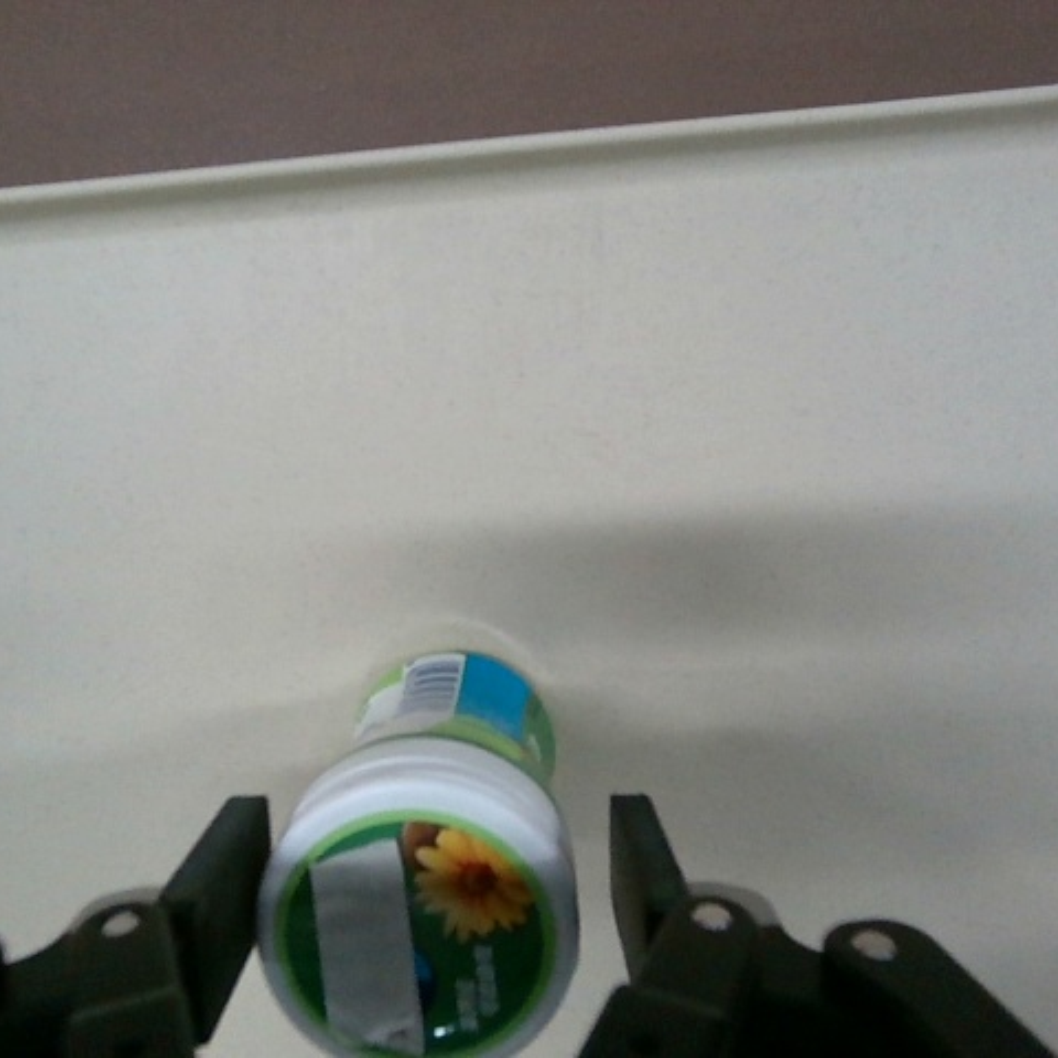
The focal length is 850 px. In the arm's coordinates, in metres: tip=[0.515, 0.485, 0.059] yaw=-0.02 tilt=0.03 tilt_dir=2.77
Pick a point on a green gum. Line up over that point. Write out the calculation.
Green gum: at (433, 891)
Going straight down, the gripper lands at: (442, 821)
Error right in the image ≈ 0.000 m
Error up in the image ≈ -0.004 m
Image right, in the arm's axes = (cos(yaw), sin(yaw)) = (cos(-0.02), sin(-0.02)) = (1.000, -0.020)
Image up, in the arm's axes = (-sin(yaw), cos(yaw)) = (0.020, 1.000)
Move = error right × image right + error up × image up = 0.000 × (1.000, -0.020) + (-0.004) × (0.020, 1.000) = (0.000, -0.004) m
New position = tip + move = (0.515, 0.485) + (0.000, -0.004) = (0.515, 0.481) m
Distance to move = √(0.000² + (-0.004)²) = 0.004 m
Lined up already (within 0.02 m)? 0.004 < 0.02, so yes
